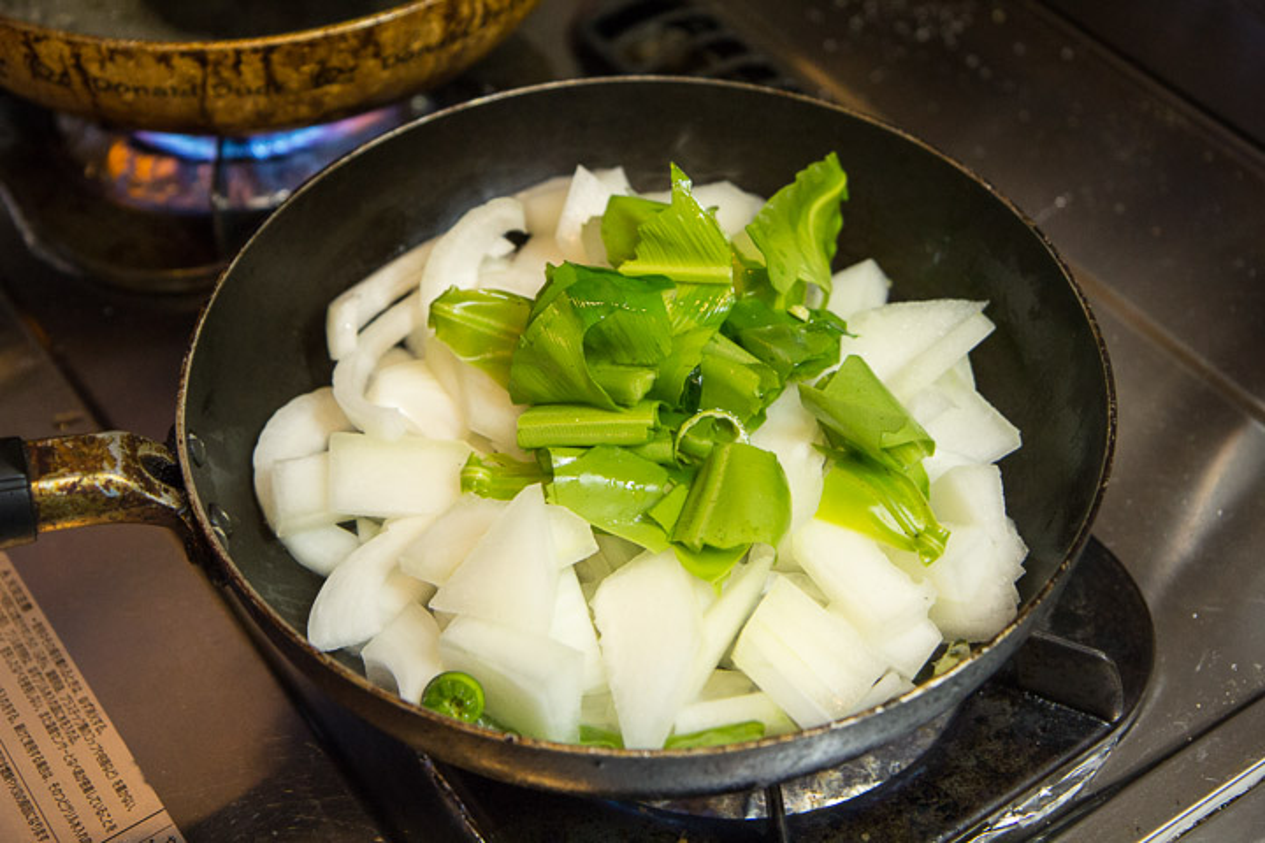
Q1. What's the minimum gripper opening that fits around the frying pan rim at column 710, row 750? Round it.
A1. ~24cm.

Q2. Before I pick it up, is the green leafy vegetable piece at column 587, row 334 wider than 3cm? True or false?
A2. True.

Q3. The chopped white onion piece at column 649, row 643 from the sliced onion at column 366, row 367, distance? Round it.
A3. ~14cm.

